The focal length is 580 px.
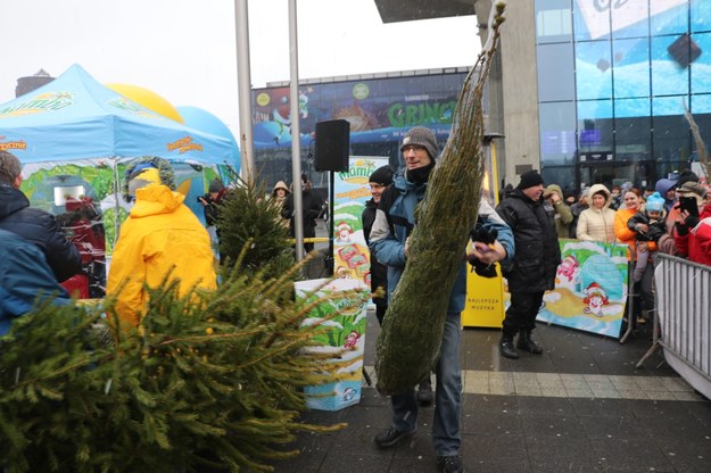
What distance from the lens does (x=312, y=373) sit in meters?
2.47

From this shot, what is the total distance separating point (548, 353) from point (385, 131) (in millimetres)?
34563

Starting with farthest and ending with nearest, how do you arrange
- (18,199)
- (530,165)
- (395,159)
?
1. (395,159)
2. (530,165)
3. (18,199)

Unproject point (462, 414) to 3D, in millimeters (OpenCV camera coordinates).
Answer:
(809, 1346, 4383)

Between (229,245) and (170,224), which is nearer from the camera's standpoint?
(170,224)

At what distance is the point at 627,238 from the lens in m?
7.29

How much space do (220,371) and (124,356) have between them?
1.05ft

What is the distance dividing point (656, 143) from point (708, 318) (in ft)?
66.8

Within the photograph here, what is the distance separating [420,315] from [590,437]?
185 cm

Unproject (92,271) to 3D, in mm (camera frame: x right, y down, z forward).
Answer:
(-3577, 472, 7891)

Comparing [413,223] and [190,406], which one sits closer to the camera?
[190,406]

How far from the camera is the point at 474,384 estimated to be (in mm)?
5102

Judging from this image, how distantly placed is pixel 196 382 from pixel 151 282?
56.0 inches

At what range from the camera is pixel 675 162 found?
2244 cm

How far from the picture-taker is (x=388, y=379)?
10.5 ft

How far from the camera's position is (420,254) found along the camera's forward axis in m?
2.91

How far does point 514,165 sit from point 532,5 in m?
5.31

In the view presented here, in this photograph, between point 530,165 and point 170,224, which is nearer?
point 170,224

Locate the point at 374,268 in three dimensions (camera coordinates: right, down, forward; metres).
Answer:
(0.18, 0.29, 5.25)

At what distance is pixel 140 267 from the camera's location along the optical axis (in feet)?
10.9

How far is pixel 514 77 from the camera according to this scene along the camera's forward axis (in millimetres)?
19203

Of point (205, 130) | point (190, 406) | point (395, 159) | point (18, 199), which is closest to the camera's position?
point (190, 406)

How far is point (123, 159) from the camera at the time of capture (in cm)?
763
